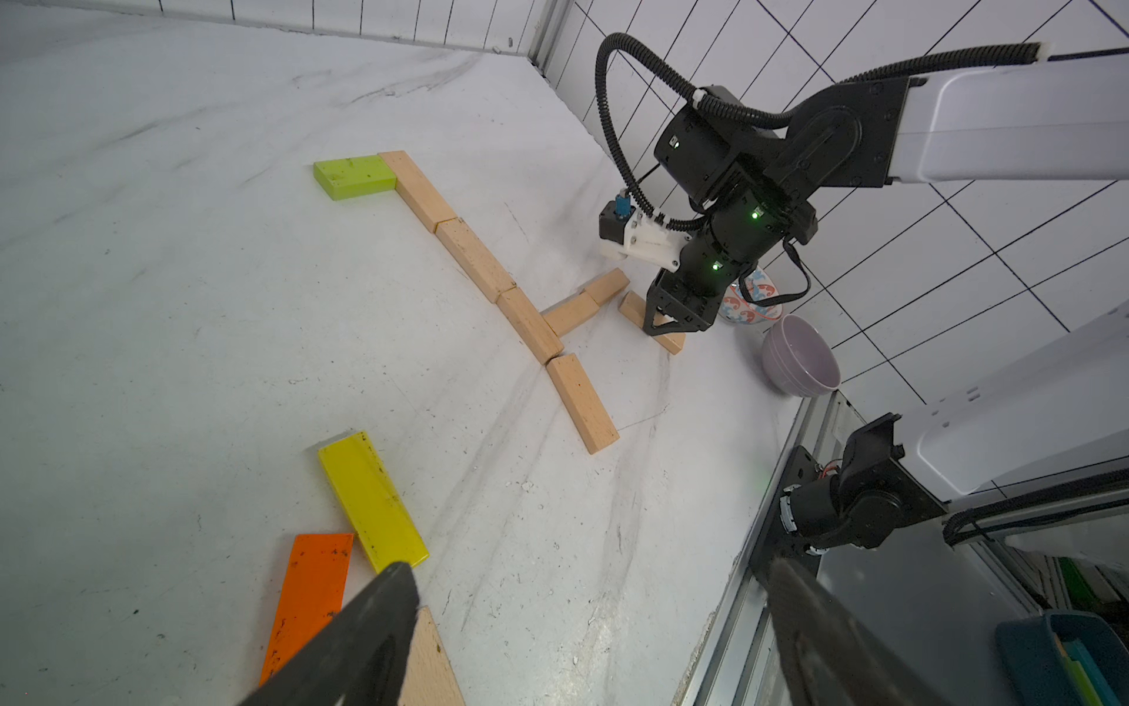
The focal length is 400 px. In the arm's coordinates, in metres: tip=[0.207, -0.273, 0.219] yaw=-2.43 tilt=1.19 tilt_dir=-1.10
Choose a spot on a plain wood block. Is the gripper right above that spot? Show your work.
Plain wood block: pixel (570, 378)
Where the gripper would land: (414, 639)
Gap right in the picture ~ 0.091 m
Gap up in the picture ~ 0.193 m
Picture right, in the arm's axes = (cos(yaw), sin(yaw)) = (cos(-2.43), sin(-2.43)) = (-0.757, -0.653)
Picture up, in the arm's axes = (-sin(yaw), cos(yaw)) = (0.653, -0.757)
Move = gap right * picture right + gap up * picture up = 0.091 * (-0.757, -0.653) + 0.193 * (0.653, -0.757) = (0.057, -0.206) m
Goal = tip + move = (0.207, -0.273) + (0.057, -0.206) = (0.264, -0.479) m
Length of the move = sqrt(0.057**2 + (-0.206)**2) = 0.214 m
Lined up (within 0.02 m)? 0.214 >= 0.02, so no
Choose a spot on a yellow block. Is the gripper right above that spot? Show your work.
Yellow block: pixel (366, 493)
Where the gripper would land: (414, 639)
Gap right in the picture ~ -0.048 m
Gap up in the picture ~ 0.068 m
Picture right, in the arm's axes = (cos(yaw), sin(yaw)) = (cos(-2.43), sin(-2.43)) = (-0.757, -0.653)
Picture up, in the arm's axes = (-sin(yaw), cos(yaw)) = (0.653, -0.757)
Move = gap right * picture right + gap up * picture up = -0.048 * (-0.757, -0.653) + 0.068 * (0.653, -0.757) = (0.081, -0.020) m
Goal = tip + move = (0.207, -0.273) + (0.081, -0.020) = (0.288, -0.293) m
Length of the move = sqrt(0.081**2 + (-0.020)**2) = 0.083 m
Lined up (within 0.02 m)? 0.083 >= 0.02, so no
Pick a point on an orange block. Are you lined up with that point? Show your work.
Orange block: pixel (311, 596)
Where the gripper would land: (414, 639)
Gap right in the picture ~ -0.059 m
Gap up in the picture ~ 0.015 m
Picture right, in the arm's axes = (cos(yaw), sin(yaw)) = (cos(-2.43), sin(-2.43)) = (-0.757, -0.653)
Picture up, in the arm's axes = (-sin(yaw), cos(yaw)) = (0.653, -0.757)
Move = gap right * picture right + gap up * picture up = -0.059 * (-0.757, -0.653) + 0.015 * (0.653, -0.757) = (0.054, 0.027) m
Goal = tip + move = (0.207, -0.273) + (0.054, 0.027) = (0.261, -0.246) m
Length of the move = sqrt(0.054**2 + 0.027**2) = 0.060 m
Lined up (within 0.02 m)? 0.060 >= 0.02, so no
